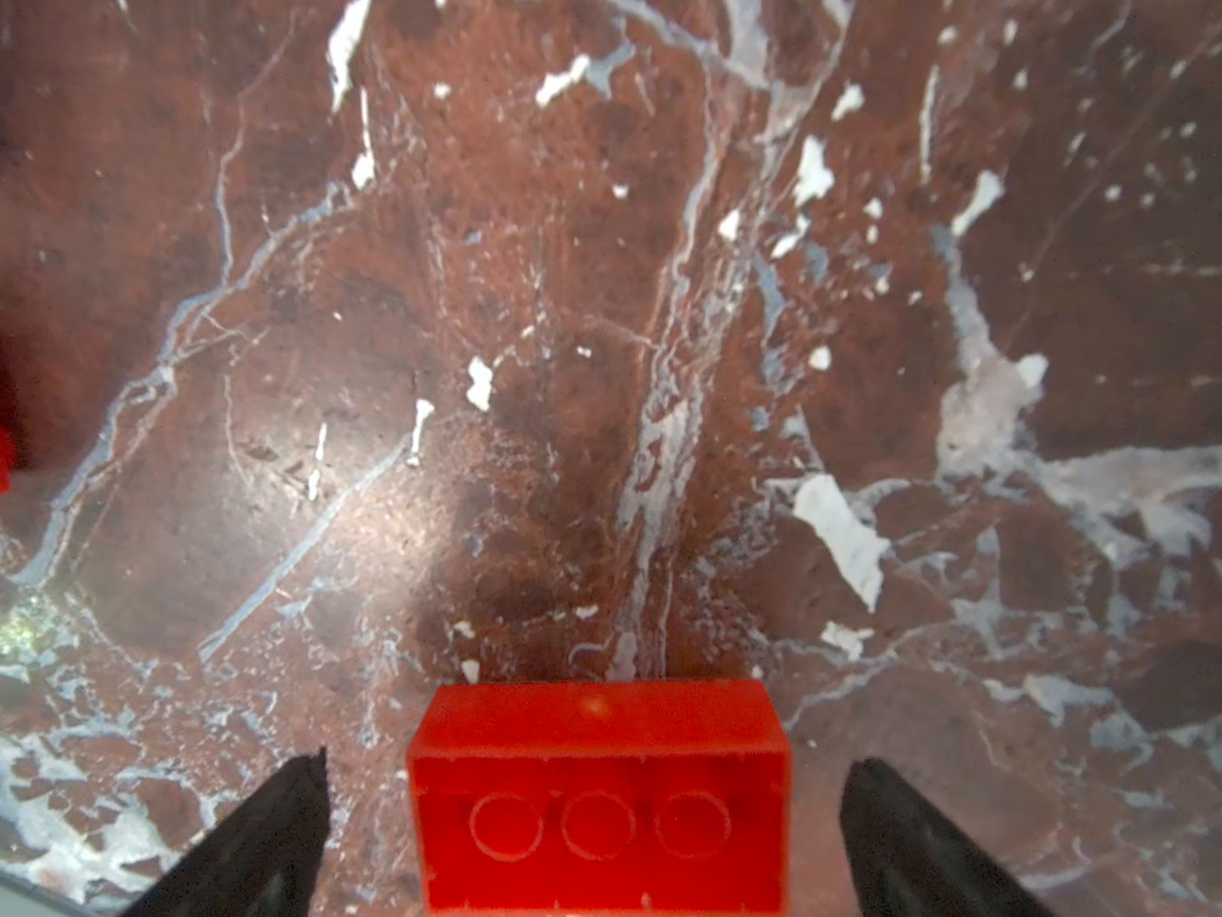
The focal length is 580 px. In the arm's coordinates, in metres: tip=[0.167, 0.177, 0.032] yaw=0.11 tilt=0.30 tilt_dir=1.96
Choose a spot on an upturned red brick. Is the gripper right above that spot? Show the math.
Upturned red brick: at (600, 799)
Spot straight below the gripper: (572, 767)
Offset right in the image: about 0.005 m
Offset up in the image: about -0.006 m
Image right, in the arm's axes = (cos(yaw), sin(yaw)) = (cos(0.11), sin(0.11)) = (0.994, 0.110)
Image up, in the arm's axes = (-sin(yaw), cos(yaw)) = (-0.110, 0.994)
Move = offset right * image right + offset up * image up = 0.005 * (0.994, 0.110) + (-0.006) * (-0.110, 0.994) = (0.006, -0.005) m
New position = tip + move = (0.167, 0.177) + (0.006, -0.005) = (0.173, 0.172) m
Length of the move = sqrt(0.006^2 + (-0.005)^2) = 0.008 m
Lined up (within 0.02 m)? 0.008 < 0.02, so yes
